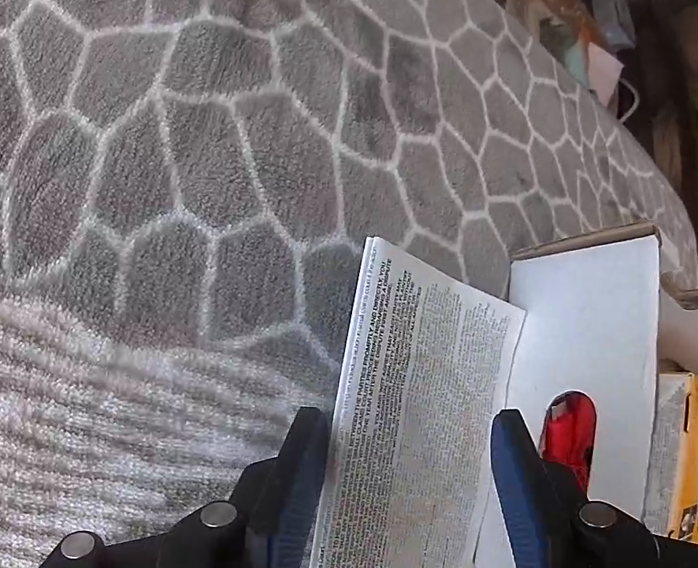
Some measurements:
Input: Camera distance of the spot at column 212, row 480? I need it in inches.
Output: about 4.3 in
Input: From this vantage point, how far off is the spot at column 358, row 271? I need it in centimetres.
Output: about 14.2 cm
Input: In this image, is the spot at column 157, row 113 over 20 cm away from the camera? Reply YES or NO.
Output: NO
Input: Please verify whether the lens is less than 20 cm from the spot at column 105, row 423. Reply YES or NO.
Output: YES
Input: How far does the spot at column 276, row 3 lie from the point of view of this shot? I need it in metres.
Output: about 0.133 m
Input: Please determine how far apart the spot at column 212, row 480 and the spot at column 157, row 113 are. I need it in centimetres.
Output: about 9.0 cm
